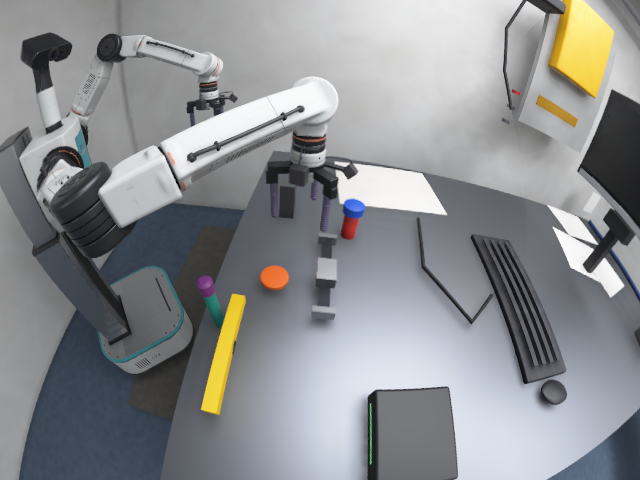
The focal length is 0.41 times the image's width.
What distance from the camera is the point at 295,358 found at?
1.829 ft

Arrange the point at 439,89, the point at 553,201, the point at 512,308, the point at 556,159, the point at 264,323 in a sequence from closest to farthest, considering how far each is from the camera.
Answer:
1. the point at 264,323
2. the point at 512,308
3. the point at 439,89
4. the point at 556,159
5. the point at 553,201

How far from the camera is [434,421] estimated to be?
0.411 m

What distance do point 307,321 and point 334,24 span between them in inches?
60.07

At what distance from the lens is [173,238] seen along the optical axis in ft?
5.888

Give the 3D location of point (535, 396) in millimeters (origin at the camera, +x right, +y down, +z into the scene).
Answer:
(618, 449, 477)

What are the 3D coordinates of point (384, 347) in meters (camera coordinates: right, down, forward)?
(0.159, 0.265, 0.598)

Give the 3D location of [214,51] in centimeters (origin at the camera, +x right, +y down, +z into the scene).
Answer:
(-65.8, -117.6, 125.4)

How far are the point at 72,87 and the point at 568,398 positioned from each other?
2.707m

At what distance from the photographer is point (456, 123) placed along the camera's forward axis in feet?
4.908

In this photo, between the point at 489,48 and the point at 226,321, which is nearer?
the point at 226,321

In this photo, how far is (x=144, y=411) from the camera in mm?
914

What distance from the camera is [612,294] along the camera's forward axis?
0.778 meters

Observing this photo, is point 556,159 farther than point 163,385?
Yes

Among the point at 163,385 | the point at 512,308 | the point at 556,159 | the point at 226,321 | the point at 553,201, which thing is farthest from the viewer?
the point at 553,201

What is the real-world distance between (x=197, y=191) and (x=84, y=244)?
1.947 metres

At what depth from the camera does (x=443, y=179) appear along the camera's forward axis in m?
1.306

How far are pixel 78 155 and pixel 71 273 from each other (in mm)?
443

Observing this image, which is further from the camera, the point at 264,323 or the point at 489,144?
the point at 489,144

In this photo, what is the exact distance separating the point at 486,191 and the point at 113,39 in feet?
6.162

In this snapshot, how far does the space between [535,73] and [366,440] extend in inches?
73.51

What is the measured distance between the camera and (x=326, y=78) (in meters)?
1.387

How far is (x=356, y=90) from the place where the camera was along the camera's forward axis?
142.8cm
